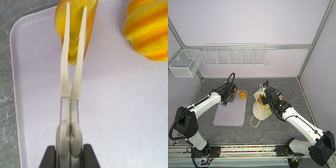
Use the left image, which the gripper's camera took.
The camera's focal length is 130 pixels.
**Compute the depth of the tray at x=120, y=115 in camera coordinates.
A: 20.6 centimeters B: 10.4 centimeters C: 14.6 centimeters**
A

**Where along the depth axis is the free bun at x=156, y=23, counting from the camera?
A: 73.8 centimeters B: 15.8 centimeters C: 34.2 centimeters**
B

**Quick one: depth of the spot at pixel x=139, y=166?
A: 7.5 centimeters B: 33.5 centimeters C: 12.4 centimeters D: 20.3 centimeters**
D

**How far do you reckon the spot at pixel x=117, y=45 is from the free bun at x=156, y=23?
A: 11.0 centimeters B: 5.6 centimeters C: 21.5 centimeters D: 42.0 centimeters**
B

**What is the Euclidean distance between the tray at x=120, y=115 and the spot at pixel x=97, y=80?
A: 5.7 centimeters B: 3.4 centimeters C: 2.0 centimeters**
A

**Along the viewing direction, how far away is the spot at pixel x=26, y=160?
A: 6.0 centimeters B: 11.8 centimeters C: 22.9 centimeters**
C

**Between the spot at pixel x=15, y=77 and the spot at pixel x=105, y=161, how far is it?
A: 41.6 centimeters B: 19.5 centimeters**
B

